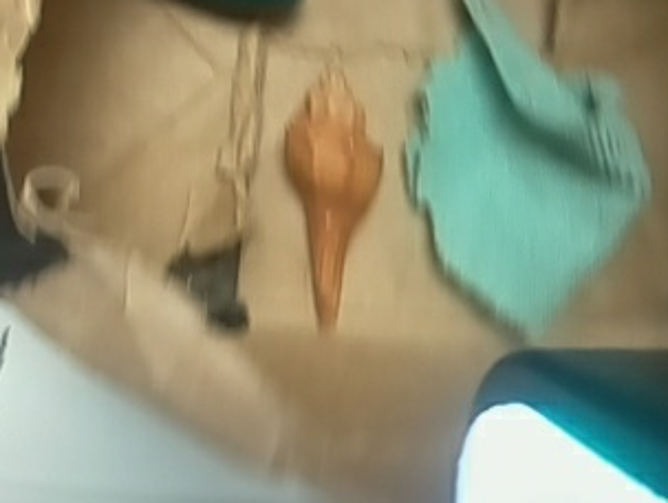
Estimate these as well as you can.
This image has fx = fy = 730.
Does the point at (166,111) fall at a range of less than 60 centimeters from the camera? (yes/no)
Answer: Yes.
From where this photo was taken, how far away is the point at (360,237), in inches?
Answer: Roughly 10.3 inches.
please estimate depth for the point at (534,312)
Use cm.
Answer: Roughly 25.6 centimeters.
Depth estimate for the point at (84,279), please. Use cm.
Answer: Roughly 13.4 centimeters.
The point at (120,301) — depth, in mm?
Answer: Roughly 134 millimeters.
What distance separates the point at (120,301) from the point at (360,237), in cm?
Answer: Roughly 13.6 centimeters.
